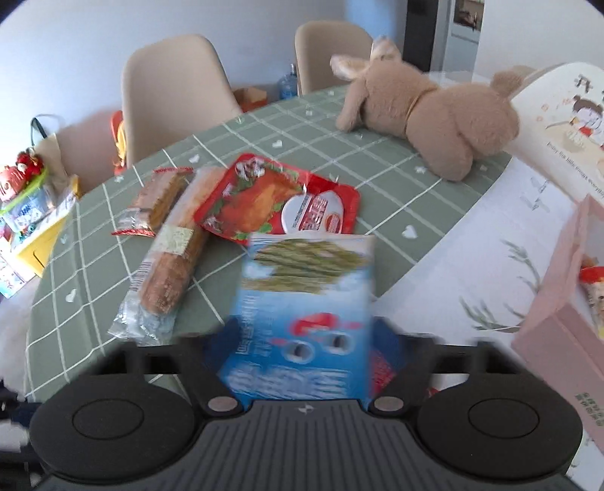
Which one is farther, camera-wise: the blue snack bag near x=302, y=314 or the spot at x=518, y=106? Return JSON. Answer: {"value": "spot at x=518, y=106"}
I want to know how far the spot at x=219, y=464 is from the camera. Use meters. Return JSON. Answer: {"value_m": 0.037}
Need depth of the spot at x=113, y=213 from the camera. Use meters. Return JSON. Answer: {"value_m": 0.271}
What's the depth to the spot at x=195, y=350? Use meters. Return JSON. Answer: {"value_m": 0.081}
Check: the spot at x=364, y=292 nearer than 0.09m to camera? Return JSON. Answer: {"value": false}
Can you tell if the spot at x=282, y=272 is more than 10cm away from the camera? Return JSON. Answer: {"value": true}
